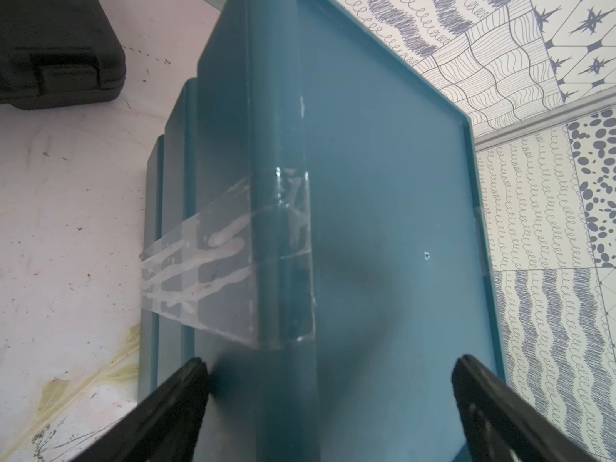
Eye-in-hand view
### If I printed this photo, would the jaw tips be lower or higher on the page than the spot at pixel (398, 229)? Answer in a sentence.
The jaw tips are lower in the photo.

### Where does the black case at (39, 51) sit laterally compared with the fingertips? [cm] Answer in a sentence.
Lining my fingers up with the black case at (39, 51) takes a sideways move of 18.4 cm left.

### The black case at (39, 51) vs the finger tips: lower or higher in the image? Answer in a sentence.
The black case at (39, 51) is higher in the image.

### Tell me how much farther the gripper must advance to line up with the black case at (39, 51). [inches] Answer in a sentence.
Along the tool axis, the black case at (39, 51) sits beyond the tool tip by 5.1 in.

